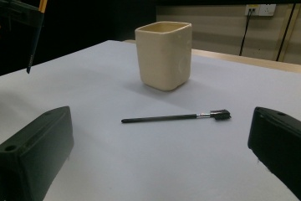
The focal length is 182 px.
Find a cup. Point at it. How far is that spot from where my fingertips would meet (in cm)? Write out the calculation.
Where the fingertips would meet: at (157, 114), depth: about 11.2 cm
Cup: at (163, 54), depth: about 29.8 cm
Ahead = object depth - fingertip depth = 29.8 - 11.2 = 18.6 cm
Right of the fingertips: about 2.4 cm
Down from the fingertips: about -8.3 cm
Straight-line distance = sqrt(ahead^2 + right^2 + down^2) = sqrt(18.6^2 + 2.4^2 + (-8.3)^2) = 20.5 cm
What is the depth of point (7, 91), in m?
0.42
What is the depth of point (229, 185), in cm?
18.0
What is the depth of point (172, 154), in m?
0.22
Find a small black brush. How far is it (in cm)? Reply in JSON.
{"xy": [176, 117], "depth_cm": 27.4}
